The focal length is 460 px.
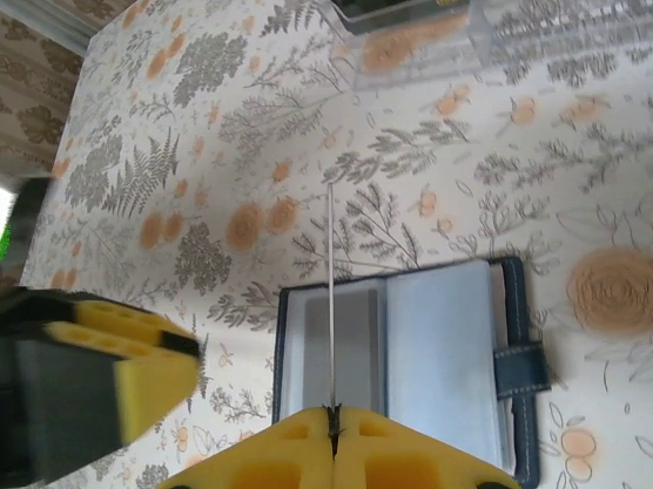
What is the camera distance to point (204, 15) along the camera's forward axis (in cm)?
52.2

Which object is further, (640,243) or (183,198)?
(183,198)

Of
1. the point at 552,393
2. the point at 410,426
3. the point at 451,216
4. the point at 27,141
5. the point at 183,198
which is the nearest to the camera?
the point at 552,393

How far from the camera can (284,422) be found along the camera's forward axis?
82 mm

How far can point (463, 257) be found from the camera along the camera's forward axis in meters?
0.241

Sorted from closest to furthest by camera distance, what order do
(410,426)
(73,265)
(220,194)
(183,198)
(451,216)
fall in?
(410,426) → (451,216) → (220,194) → (183,198) → (73,265)

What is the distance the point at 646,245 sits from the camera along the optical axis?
0.623ft

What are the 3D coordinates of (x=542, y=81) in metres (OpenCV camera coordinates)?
(0.113, -0.086, 0.241)

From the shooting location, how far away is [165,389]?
0.188 m

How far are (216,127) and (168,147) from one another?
0.082 m

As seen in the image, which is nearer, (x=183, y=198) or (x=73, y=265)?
(x=183, y=198)

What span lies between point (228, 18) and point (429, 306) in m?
0.401

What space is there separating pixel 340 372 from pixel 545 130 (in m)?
0.167

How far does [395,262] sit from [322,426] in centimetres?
19.2

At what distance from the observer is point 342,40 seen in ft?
1.168

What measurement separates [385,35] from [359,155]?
0.297 feet

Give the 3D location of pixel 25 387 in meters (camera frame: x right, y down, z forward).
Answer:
(-0.111, 0.053, 0.165)

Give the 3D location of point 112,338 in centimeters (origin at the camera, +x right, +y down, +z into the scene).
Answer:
(-9.0, 3.9, 19.1)

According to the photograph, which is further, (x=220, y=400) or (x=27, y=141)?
(x=27, y=141)

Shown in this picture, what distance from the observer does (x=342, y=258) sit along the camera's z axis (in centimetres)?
29.4

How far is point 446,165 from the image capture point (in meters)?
0.263

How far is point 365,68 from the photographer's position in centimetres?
32.9

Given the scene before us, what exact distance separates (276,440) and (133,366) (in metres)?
0.120
